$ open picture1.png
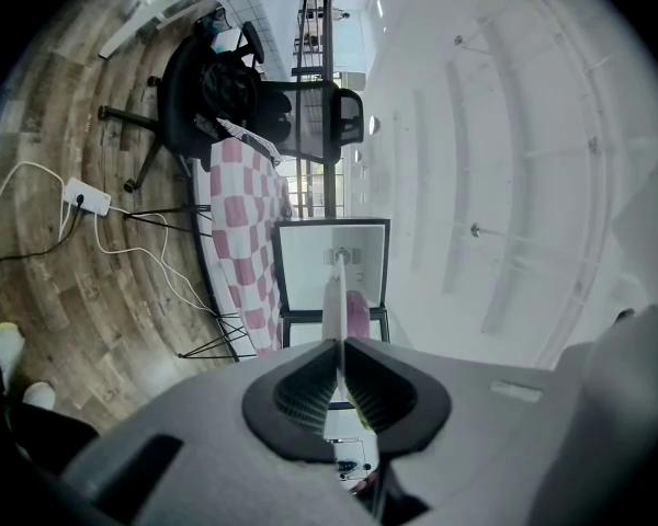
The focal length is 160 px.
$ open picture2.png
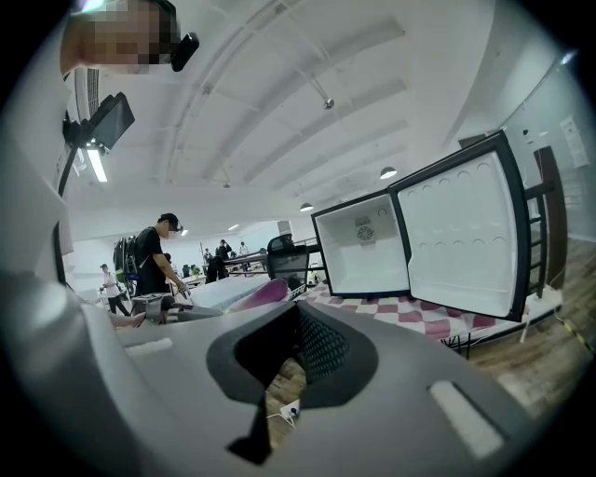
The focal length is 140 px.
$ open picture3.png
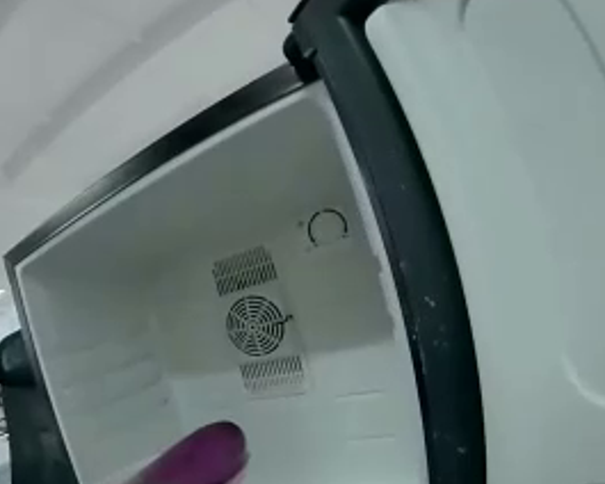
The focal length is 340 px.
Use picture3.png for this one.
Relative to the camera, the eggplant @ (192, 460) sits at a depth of 8 inches.
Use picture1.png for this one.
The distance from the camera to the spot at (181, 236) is 38 inches.
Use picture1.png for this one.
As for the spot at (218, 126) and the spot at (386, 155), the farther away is the spot at (386, 155).
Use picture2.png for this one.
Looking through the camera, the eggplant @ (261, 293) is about 11 inches away.
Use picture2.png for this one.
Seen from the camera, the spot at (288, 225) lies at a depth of 229 inches.
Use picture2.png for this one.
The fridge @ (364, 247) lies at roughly 32 inches from the camera.
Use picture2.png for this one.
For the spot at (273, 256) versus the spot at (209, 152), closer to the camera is the spot at (273, 256).
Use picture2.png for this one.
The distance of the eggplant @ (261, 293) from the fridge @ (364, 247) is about 29 inches.
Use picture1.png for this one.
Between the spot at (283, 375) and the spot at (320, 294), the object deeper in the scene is the spot at (320, 294).
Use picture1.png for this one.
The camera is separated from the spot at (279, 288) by 29 inches.
